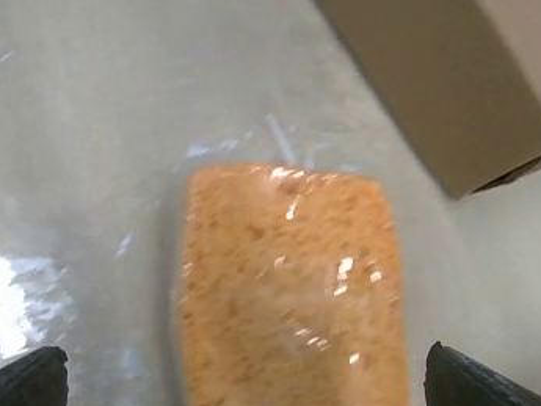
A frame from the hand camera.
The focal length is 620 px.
[request] Give the straight-line distance between the box at (510, 25) and the tool tip. Answer in meters. Format: JSON
[reply] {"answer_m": 0.124}
